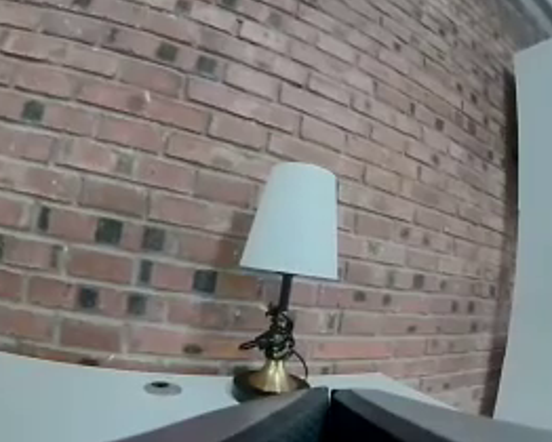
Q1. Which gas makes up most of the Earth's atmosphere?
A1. Nitrogen makes up most of the Earth's atmosphere.

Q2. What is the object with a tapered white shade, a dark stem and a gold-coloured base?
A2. It is a table lamp.

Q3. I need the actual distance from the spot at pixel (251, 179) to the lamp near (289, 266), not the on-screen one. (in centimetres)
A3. 23.0

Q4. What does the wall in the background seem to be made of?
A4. Reddish bricks and mortar

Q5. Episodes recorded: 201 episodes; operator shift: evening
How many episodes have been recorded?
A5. 201 episodes have been recorded.

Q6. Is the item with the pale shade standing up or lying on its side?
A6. It is standing upright.

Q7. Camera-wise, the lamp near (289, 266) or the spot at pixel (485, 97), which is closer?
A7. lamp near (289, 266)

